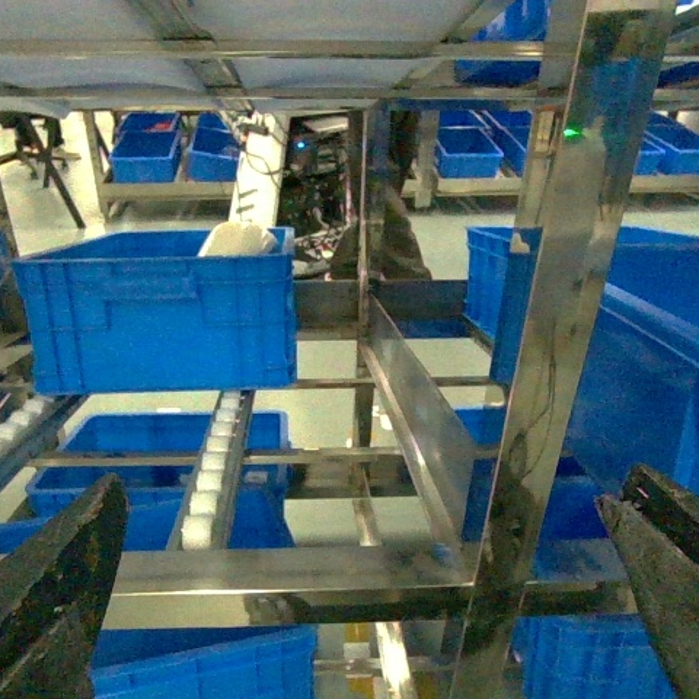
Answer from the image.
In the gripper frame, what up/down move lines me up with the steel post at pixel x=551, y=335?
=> It's 7.8 cm down.
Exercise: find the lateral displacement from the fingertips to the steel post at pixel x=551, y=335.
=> About 11.5 cm to the right.
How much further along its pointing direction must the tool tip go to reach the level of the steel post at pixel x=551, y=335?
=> 20.6 cm or so.
